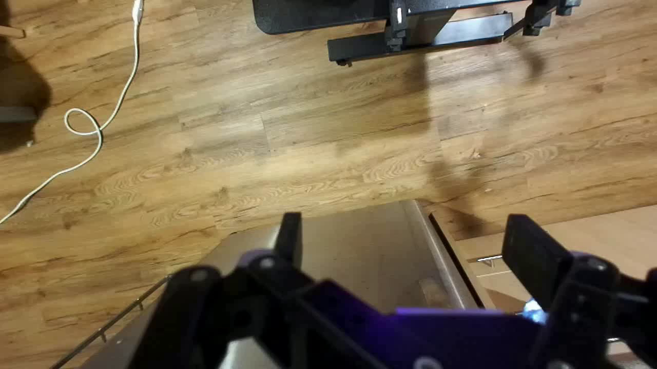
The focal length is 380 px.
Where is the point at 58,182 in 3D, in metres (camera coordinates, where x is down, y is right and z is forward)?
(-0.012, -1.022, 1.414)

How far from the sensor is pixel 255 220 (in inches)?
53.18

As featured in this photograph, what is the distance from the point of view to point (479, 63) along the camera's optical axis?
1156mm

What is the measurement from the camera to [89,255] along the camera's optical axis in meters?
1.47

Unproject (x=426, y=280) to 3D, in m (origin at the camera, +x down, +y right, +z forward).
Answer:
(0.159, 0.158, 0.626)

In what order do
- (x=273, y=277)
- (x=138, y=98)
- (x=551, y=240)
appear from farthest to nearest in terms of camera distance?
1. (x=138, y=98)
2. (x=551, y=240)
3. (x=273, y=277)

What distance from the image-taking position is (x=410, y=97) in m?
1.20

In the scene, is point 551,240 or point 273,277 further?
point 551,240

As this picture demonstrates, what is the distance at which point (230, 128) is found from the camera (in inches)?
50.81

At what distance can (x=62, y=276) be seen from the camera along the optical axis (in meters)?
1.51

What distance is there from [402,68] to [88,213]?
1264 millimetres

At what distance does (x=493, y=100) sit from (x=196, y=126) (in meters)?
0.98

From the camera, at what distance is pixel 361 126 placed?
123.8cm

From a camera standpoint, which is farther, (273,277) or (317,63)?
(317,63)

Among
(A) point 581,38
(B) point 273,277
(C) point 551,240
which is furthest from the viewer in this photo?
(A) point 581,38

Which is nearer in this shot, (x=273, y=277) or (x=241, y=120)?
(x=273, y=277)

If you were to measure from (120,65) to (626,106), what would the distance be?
5.324ft

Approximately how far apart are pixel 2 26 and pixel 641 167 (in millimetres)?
2118

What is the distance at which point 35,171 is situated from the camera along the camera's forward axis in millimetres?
1413

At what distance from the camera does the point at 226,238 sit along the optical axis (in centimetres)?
137.4

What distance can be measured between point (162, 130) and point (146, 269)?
547 millimetres

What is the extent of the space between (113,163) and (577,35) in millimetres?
1579

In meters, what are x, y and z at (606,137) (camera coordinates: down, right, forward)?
(-0.147, 0.848, 1.161)
